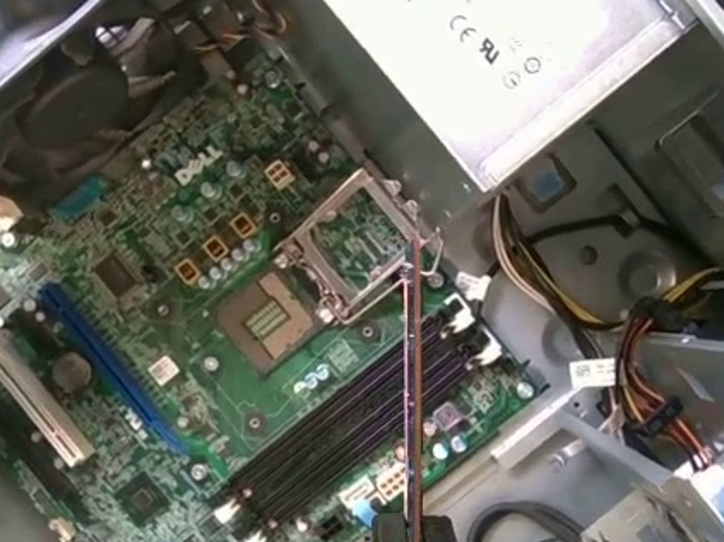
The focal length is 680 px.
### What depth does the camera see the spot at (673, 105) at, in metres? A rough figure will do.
0.26 m

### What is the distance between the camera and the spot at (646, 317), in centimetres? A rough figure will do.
30 cm

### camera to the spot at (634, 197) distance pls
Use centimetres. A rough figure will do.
35 cm

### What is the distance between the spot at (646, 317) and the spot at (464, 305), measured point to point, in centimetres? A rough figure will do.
8 cm

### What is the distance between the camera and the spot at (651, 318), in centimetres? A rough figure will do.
30 cm

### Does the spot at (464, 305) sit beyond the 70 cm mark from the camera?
no

